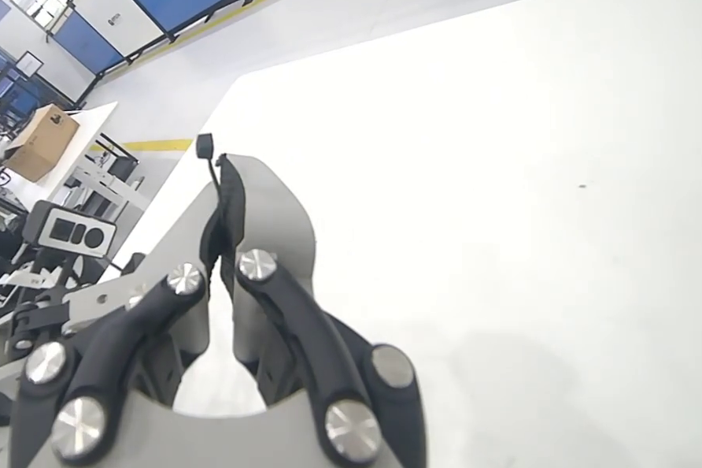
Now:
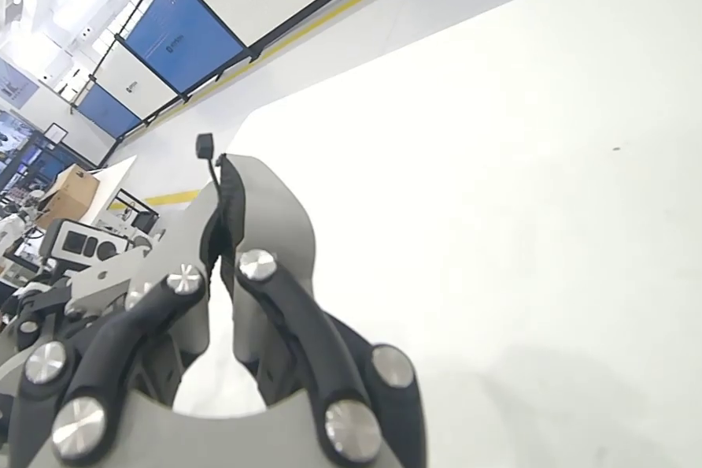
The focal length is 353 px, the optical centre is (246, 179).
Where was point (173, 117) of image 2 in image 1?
[158, 56]
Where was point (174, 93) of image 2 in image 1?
[160, 31]
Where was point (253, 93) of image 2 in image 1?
[243, 41]
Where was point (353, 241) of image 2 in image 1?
[328, 237]
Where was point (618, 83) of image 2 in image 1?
[603, 122]
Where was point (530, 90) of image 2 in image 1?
[519, 111]
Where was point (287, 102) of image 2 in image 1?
[278, 73]
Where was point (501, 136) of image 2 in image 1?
[483, 155]
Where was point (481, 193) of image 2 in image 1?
[454, 211]
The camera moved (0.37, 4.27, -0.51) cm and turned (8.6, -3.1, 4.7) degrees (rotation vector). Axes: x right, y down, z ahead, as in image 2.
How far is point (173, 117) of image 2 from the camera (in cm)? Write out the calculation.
Same point in image 1: (158, 56)
Lens distortion: small
Corrected for the turn = (158, 56) rotated by (-8.6, 3.1, -4.7) degrees = (174, 120)
Parallax in y = 120 - 117 = 3 px, too small to triangulate
Estimated depth ≈ 412.4 cm
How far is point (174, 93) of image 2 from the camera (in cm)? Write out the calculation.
Same point in image 1: (160, 31)
Lens distortion: small
Corrected for the turn = (160, 31) rotated by (-8.6, 3.1, -4.7) degrees = (175, 98)
Parallax in y = 98 - 93 = 5 px, too small to triangulate
Estimated depth ≈ 414.1 cm
